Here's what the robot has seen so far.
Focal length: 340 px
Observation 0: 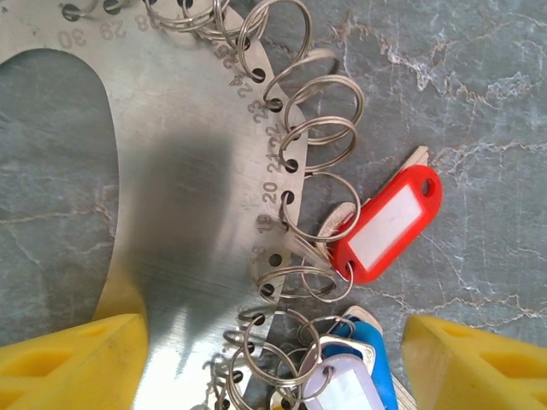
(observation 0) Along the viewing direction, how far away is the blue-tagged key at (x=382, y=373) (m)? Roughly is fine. 0.11 metres
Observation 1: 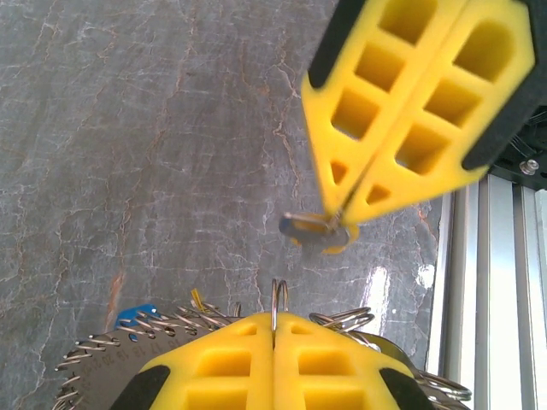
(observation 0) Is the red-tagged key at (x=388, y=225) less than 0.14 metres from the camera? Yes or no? Yes
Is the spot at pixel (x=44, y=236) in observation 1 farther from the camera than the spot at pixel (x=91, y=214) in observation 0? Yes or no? Yes
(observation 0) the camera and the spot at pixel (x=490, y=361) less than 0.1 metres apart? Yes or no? Yes
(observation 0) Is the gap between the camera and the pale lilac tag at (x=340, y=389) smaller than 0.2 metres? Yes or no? Yes
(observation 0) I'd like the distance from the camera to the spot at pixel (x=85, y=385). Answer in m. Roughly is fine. 0.06 metres
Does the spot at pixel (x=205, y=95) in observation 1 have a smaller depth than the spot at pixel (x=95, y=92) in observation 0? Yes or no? No
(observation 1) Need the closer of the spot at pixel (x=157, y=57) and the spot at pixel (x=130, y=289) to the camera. The spot at pixel (x=130, y=289)
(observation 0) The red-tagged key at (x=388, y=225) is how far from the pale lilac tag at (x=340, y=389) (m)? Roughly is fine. 0.05 metres
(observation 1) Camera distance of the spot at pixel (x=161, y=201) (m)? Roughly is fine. 0.23 metres
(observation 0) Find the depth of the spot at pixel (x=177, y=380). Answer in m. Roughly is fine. 0.10 metres
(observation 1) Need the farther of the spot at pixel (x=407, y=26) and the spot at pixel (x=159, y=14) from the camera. The spot at pixel (x=159, y=14)
